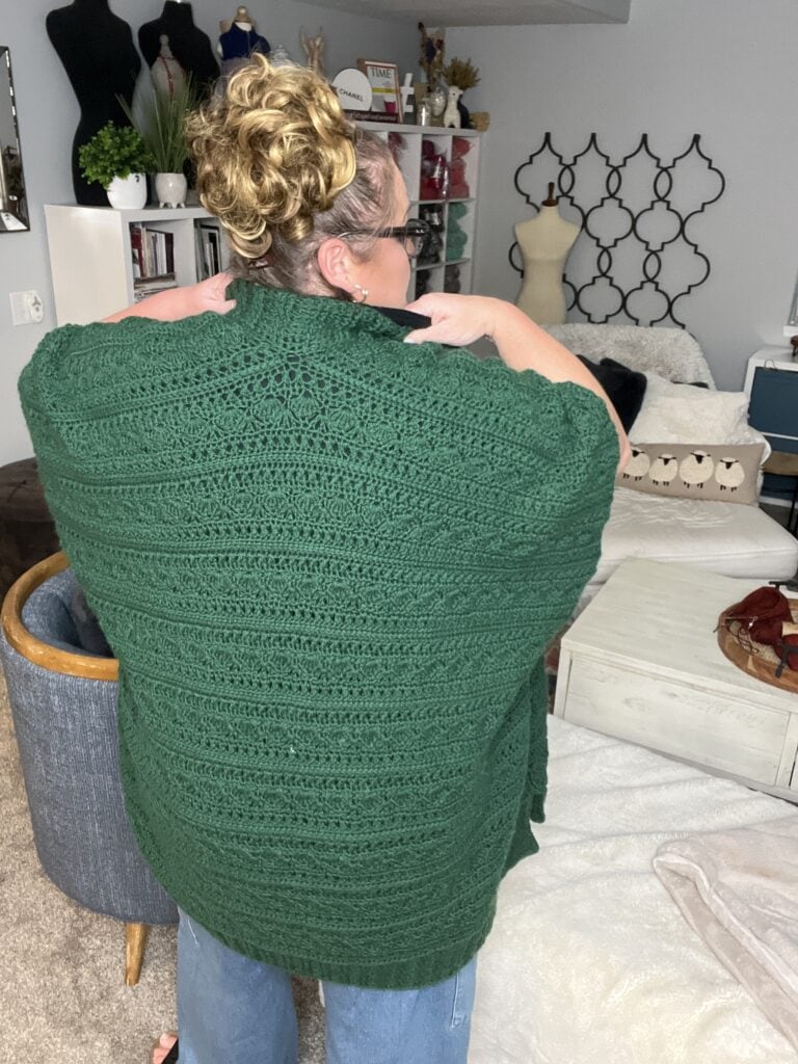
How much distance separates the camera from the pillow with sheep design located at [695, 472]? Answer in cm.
Roughly 470 centimetres.

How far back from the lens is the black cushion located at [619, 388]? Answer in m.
That's 4.81 metres.

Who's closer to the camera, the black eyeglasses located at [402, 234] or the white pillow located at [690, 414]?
That would be the black eyeglasses.

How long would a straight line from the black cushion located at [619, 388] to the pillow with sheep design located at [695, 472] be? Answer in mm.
Around 380 millimetres.

